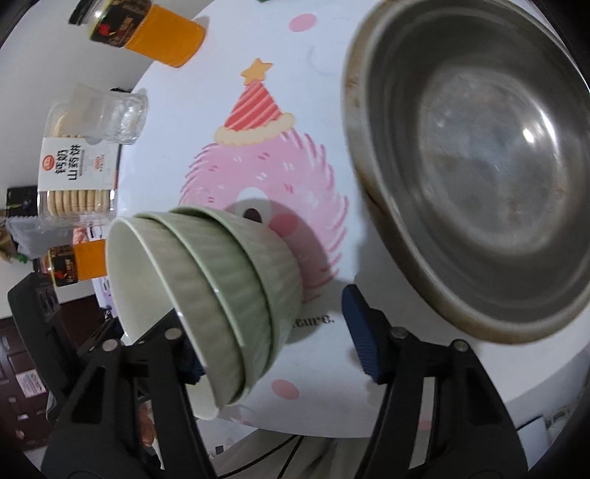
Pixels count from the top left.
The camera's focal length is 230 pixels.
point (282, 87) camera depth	14.5 cm.
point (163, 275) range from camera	6.3 cm.
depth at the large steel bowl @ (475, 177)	9.2 cm.
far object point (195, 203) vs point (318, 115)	Point (195, 203).
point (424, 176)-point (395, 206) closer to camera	Point (395, 206).
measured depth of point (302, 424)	17.1 cm.
